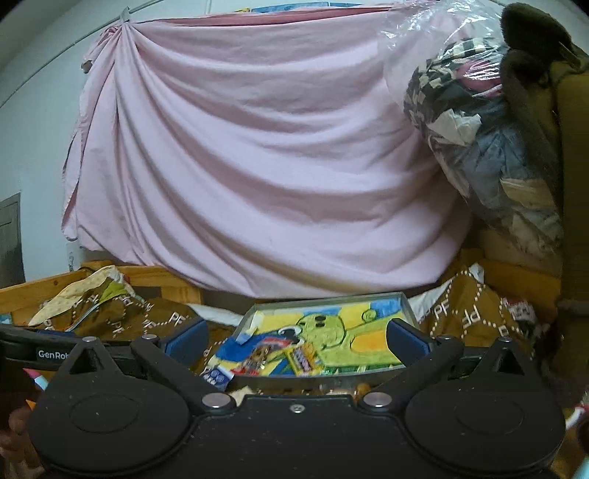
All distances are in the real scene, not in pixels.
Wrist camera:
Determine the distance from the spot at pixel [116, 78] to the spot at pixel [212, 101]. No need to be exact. about 0.40m
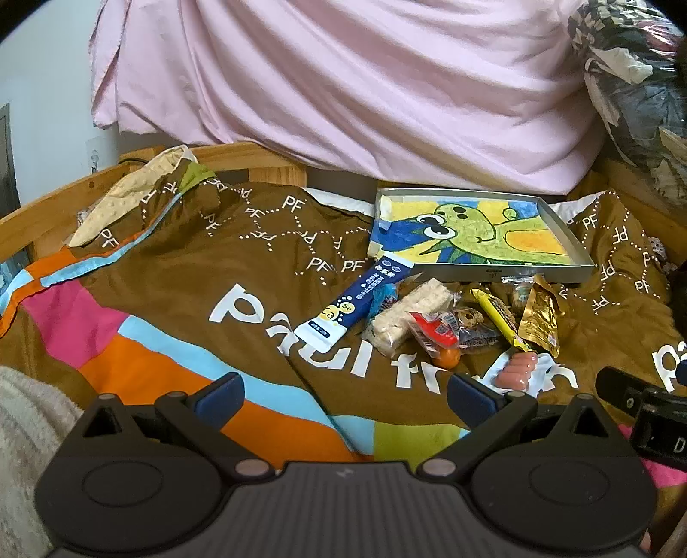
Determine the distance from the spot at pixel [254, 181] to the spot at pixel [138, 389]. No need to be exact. about 0.47m
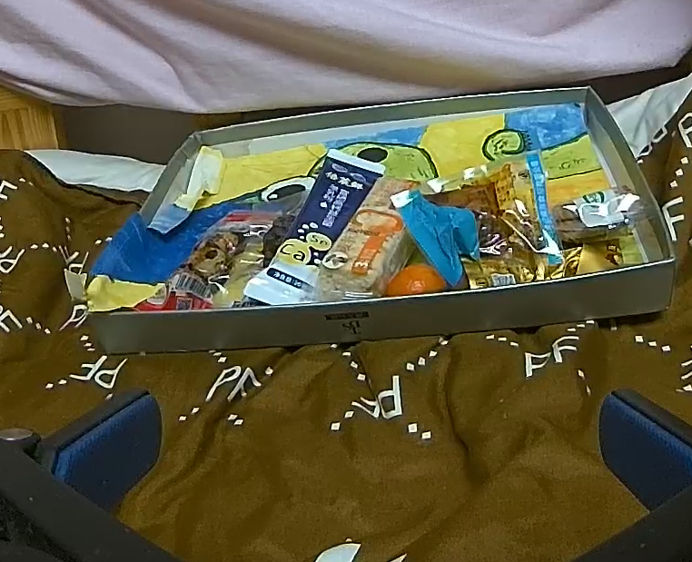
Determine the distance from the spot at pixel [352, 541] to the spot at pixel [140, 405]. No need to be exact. about 0.18m
